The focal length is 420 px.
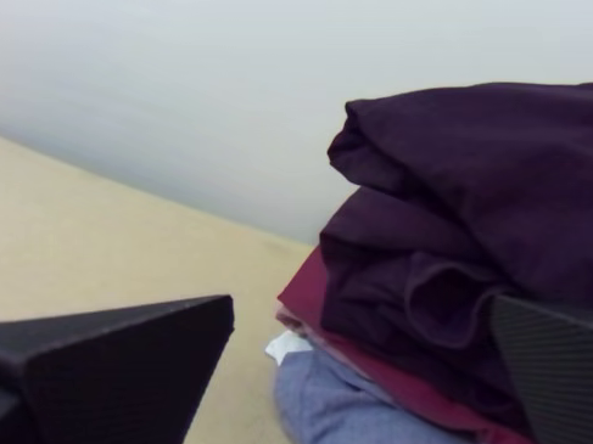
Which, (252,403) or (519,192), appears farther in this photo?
(252,403)

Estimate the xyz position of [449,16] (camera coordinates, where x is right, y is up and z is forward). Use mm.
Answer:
(213, 299, 522)

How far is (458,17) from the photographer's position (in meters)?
0.521

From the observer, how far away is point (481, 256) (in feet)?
0.589

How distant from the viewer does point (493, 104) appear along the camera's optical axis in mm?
183

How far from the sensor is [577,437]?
0.057 metres

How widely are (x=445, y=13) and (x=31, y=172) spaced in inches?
25.23

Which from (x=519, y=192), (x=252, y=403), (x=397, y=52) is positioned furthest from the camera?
(x=397, y=52)

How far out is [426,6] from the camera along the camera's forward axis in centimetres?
52.1

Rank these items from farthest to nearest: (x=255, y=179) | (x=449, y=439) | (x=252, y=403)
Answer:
1. (x=255, y=179)
2. (x=252, y=403)
3. (x=449, y=439)

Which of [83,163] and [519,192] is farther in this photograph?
[83,163]

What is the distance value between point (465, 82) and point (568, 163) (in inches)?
18.02

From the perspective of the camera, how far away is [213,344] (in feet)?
0.321

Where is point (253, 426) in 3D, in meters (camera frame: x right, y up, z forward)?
(-0.031, -0.131, 0.247)

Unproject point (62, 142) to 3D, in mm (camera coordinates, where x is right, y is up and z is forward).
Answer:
(-408, 127, 631)

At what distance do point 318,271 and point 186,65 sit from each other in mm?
432

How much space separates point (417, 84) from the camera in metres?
0.558

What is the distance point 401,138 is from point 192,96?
1.516 ft

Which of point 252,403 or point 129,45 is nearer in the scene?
point 252,403

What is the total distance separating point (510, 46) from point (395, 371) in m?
0.526

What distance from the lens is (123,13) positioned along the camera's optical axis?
565 mm

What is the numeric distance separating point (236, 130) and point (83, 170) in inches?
9.92

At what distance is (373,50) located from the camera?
55.0 centimetres
